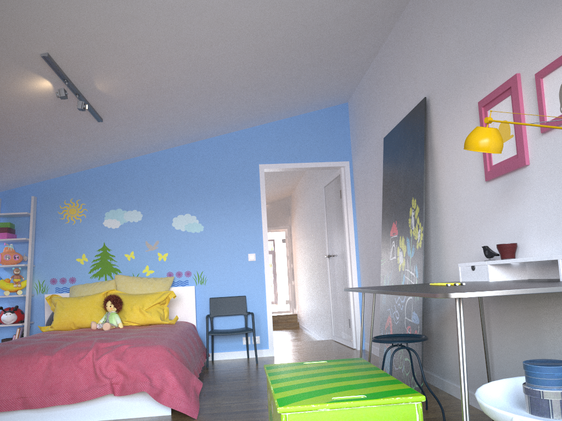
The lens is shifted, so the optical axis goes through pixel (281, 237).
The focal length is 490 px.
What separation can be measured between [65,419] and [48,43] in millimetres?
2278

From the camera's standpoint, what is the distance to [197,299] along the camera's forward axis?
528 centimetres

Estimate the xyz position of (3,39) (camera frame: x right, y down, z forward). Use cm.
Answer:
(-153, -109, 268)

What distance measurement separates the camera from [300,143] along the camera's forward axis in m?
5.54

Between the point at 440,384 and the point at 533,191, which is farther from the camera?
the point at 440,384

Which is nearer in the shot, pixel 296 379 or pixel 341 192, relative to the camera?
pixel 296 379

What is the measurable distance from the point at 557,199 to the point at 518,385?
36.3 inches

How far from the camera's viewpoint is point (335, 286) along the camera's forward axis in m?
6.11

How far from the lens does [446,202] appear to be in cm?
315

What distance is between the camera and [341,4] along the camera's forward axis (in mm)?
3361

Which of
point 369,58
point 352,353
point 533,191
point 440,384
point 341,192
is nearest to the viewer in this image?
point 533,191

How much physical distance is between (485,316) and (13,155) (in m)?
4.05

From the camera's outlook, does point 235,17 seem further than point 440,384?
No

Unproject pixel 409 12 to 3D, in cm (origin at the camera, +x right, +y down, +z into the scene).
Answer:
(96, -168, 362)

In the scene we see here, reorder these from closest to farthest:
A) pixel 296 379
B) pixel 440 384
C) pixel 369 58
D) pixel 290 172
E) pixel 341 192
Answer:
pixel 296 379 < pixel 440 384 < pixel 369 58 < pixel 341 192 < pixel 290 172

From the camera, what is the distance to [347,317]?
5.67 m

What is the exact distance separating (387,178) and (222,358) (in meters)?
2.62

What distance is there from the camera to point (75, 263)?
5.20 meters

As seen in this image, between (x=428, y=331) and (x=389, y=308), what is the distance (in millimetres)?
404

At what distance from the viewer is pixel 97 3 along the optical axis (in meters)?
2.60

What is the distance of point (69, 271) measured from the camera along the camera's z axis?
5.18 m

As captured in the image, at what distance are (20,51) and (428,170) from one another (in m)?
2.69

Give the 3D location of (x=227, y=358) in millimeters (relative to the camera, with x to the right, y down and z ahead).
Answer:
(-576, 1305, 5235)
